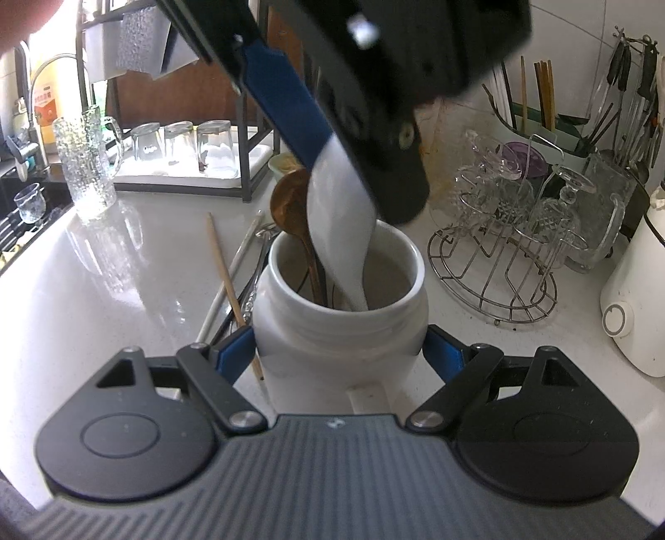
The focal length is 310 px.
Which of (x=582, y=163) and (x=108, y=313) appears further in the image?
(x=582, y=163)

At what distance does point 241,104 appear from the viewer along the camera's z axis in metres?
0.316

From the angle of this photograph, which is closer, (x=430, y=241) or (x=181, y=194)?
(x=430, y=241)

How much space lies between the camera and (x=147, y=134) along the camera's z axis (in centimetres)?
41.1

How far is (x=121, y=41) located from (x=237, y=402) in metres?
0.483

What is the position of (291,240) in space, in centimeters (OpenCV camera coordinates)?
(-1.9, -0.6, 12.7)

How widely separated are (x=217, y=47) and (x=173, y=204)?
14.02 inches

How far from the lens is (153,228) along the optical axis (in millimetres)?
339

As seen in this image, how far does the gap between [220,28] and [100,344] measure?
264 millimetres

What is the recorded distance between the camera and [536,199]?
283 millimetres

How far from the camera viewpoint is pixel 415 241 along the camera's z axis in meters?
0.357

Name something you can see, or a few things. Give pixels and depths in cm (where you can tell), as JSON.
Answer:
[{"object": "brown spoon", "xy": [291, 204], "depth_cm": 11.9}, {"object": "counter", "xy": [125, 291], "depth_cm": 25.5}, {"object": "wire glass rack", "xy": [495, 274]}, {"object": "white jar", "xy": [341, 332], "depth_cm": 9.7}]

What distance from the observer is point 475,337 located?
0.250 meters

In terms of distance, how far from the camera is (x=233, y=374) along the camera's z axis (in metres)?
0.102

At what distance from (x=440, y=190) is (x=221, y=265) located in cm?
32.0

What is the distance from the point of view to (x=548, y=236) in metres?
0.290

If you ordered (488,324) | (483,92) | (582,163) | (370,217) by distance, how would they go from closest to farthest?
(370,217) → (488,324) → (582,163) → (483,92)

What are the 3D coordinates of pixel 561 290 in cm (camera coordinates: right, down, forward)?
(28.1, 4.4, 30.5)
